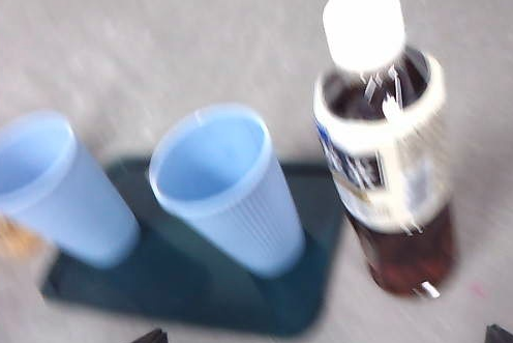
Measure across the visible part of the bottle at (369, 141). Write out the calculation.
Real span ≈ 5.7 cm
Endpoints: (322, 144), (443, 137)
Apparent span = √((443 − 322)² + (144 − 137)²) = 121 px
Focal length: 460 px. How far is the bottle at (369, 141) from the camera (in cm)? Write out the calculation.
Depth = focal length × real span ÷ apparent span = 460 × 5.7 ÷ 121 = 21.7 cm
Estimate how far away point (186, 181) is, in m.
0.327
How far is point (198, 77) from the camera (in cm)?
52.6
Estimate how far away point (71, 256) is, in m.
0.428
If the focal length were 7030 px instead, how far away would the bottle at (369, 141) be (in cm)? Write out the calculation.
Depth = focal length × real span ÷ apparent span = 7030 × 5.7 ÷ 121 = 331.2 cm
